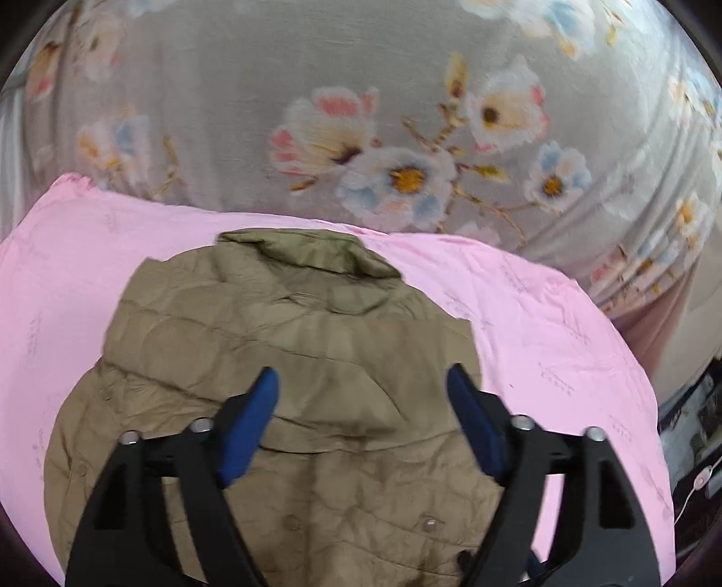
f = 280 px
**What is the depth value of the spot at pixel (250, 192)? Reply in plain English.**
It's roughly 46.1 centimeters from the lens.

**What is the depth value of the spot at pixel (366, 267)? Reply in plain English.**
It's roughly 38.1 centimeters from the lens.

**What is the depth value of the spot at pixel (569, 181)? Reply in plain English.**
It's roughly 39.0 centimeters from the lens.

